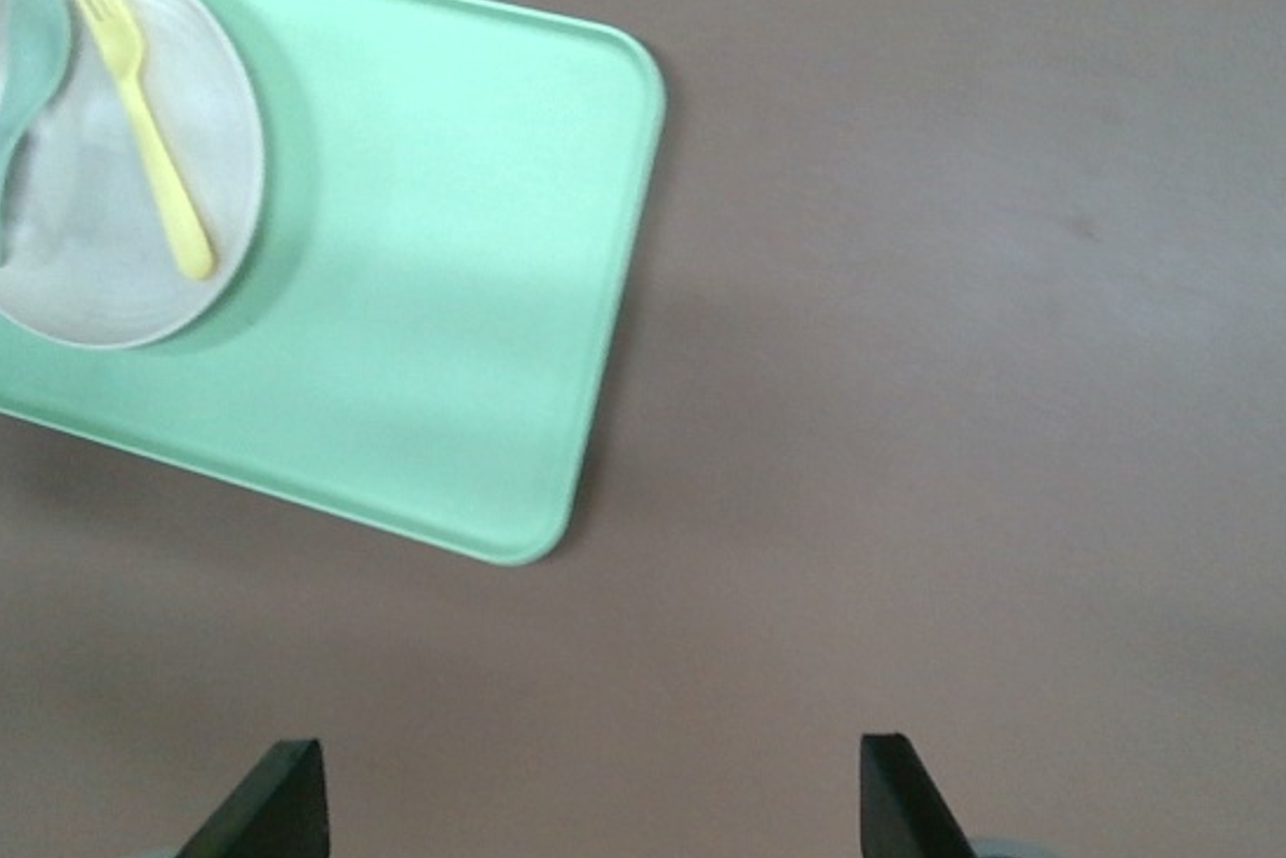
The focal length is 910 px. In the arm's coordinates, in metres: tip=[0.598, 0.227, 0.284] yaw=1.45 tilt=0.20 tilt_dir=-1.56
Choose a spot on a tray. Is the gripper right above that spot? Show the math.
Tray: at (438, 252)
Going straight down, the gripper lands at: (744, 460)
Error right in the image: about -0.151 m
Error up in the image: about 0.102 m
Image right, in the arm's axes = (cos(yaw), sin(yaw)) = (cos(1.45), sin(1.45)) = (0.121, 0.993)
Image up, in the arm's axes = (-sin(yaw), cos(yaw)) = (-0.993, 0.121)
Move = error right * image right + error up * image up = -0.151 * (0.121, 0.993) + 0.102 * (-0.993, 0.121) = (-0.120, -0.138) m
Goal = tip + move = (0.598, 0.227) + (-0.120, -0.138) = (0.478, 0.089) m
Distance to move = sqrt((-0.120)^2 + (-0.138)^2) = 0.183 m
Lined up (within 0.02 m)? 0.183 >= 0.02, so no
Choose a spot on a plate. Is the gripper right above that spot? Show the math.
Plate: at (97, 278)
Going straight down, the gripper lands at: (744, 460)
Error right in the image: about -0.344 m
Error up in the image: about 0.093 m
Image right, in the arm's axes = (cos(yaw), sin(yaw)) = (cos(1.45), sin(1.45)) = (0.121, 0.993)
Image up, in the arm's axes = (-sin(yaw), cos(yaw)) = (-0.993, 0.121)
Move = error right * image right + error up * image up = -0.344 * (0.121, 0.993) + 0.093 * (-0.993, 0.121) = (-0.134, -0.330) m
Goal = tip + move = (0.598, 0.227) + (-0.134, -0.330) = (0.464, -0.103) m
Distance to move = sqrt((-0.134)^2 + (-0.330)^2) = 0.356 m
Lined up (within 0.02 m)? 0.356 >= 0.02, so no
